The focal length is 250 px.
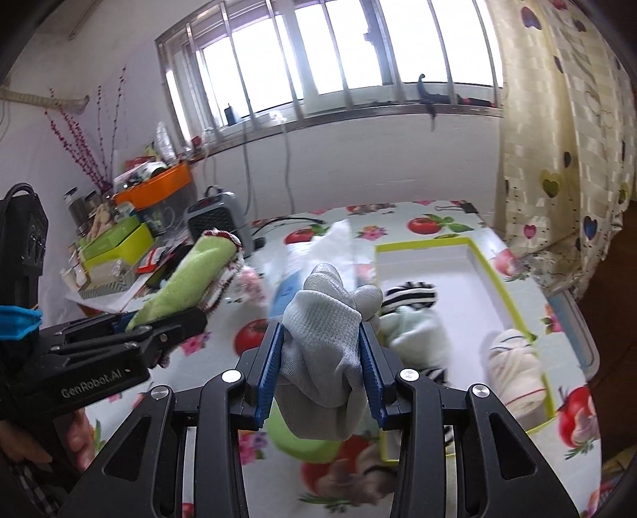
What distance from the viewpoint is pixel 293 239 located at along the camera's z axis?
0.486 m

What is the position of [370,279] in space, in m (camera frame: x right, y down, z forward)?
(0.074, 0.017, 0.332)

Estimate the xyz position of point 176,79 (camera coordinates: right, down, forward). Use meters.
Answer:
(-0.487, -0.648, 0.550)

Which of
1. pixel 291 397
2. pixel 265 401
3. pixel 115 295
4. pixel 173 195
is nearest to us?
pixel 265 401

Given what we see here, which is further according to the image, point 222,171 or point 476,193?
point 222,171

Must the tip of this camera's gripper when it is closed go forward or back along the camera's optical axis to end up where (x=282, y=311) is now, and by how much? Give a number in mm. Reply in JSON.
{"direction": "forward", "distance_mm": 99}

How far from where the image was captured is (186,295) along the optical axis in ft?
0.453

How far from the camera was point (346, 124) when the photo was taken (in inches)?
21.75

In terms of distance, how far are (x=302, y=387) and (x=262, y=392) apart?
1.20 inches

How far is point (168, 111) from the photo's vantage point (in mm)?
592

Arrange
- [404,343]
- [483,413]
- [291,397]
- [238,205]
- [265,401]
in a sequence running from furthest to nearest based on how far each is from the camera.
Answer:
[238,205]
[404,343]
[291,397]
[265,401]
[483,413]

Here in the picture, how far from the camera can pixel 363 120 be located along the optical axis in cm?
53.5

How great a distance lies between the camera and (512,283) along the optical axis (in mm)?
255

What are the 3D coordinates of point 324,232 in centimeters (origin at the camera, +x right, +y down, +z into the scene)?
(1.4, -6.9, 48.2)

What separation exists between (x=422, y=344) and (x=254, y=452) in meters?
0.181

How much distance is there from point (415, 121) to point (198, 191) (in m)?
0.730

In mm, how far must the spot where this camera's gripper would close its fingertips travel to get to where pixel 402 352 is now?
99

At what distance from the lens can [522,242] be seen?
1.585 ft

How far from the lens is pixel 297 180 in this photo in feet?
2.220

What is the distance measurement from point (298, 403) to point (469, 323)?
8.79 inches

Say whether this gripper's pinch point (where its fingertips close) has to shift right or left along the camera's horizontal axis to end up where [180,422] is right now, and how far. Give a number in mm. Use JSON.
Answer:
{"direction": "left", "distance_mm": 46}

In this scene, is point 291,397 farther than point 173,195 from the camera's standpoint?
No

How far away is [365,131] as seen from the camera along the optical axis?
0.552 m

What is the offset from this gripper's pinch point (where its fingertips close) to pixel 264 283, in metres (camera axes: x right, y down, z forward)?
(-0.085, -0.011, 0.253)

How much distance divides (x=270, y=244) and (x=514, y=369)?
0.454 m

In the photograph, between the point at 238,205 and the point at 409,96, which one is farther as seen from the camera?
the point at 409,96

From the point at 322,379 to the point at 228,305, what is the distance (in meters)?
0.292
